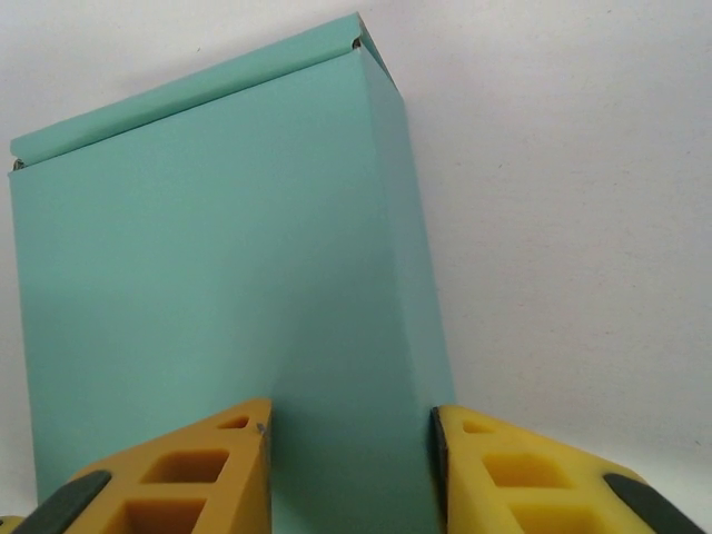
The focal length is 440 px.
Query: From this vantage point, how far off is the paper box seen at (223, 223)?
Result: approximately 3.8 inches
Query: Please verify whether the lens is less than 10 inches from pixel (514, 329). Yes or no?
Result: yes
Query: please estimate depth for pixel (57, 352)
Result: approximately 4.4 inches
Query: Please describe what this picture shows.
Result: A plain teal box lies on a whitish surface, with the yellow fingers of a gripper positioned at the lower edge of the view.
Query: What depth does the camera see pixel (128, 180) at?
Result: approximately 4.1 inches
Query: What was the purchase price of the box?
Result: The photo cannot show its price.
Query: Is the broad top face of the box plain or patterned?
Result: Plain, without any pattern.
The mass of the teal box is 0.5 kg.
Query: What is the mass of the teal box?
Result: The mass of the teal box is 0.5 kg.
